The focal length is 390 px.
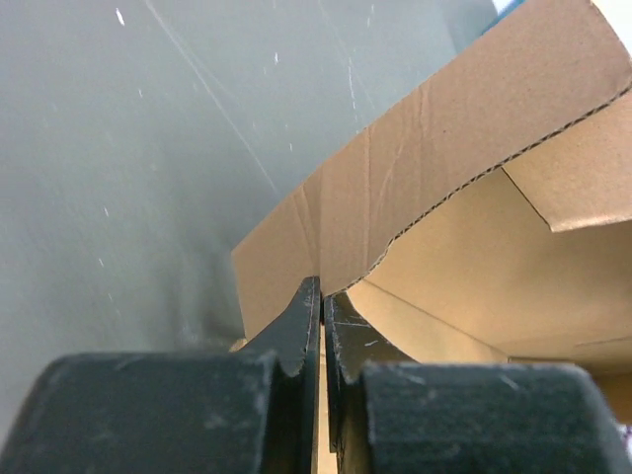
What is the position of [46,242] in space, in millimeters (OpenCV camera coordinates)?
(-136, 2, 189)

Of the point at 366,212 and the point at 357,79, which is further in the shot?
the point at 357,79

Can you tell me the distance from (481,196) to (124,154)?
201 millimetres

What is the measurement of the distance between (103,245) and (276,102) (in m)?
0.166

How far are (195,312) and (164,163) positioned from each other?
0.092 metres

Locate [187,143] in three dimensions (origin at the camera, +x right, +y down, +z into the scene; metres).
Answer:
(-0.086, -0.060, 0.246)

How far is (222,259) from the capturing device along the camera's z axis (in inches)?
9.48

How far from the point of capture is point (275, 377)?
3.9 cm

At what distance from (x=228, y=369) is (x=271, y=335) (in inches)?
2.26

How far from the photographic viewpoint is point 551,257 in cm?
24.2

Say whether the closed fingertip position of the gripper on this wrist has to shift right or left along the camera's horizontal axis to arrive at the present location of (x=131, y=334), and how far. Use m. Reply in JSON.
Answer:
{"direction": "left", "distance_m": 0.100}

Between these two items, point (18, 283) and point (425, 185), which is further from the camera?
point (18, 283)

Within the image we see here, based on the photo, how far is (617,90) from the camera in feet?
0.275

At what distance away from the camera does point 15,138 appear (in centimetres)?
19.3

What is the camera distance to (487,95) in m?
0.104

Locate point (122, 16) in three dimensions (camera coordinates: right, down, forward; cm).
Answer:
(-12.6, -14.1, 24.3)

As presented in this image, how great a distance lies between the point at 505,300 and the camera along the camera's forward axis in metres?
0.285

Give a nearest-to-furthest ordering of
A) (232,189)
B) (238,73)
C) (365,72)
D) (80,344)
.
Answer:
(80,344) → (232,189) → (238,73) → (365,72)

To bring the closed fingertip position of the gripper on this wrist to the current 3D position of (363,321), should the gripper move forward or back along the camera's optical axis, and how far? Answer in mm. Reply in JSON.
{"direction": "back", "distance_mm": 50}

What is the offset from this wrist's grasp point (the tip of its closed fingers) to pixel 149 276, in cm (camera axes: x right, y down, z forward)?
(-9.6, 0.3, 6.4)

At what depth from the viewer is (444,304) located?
0.930 ft

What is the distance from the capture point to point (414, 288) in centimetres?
26.5

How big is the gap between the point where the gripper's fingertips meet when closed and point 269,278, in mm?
25

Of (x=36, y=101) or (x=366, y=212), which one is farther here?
(x=36, y=101)

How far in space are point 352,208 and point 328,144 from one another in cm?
20.0

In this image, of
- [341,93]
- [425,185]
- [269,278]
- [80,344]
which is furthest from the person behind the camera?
[341,93]

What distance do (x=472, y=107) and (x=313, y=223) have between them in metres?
0.066
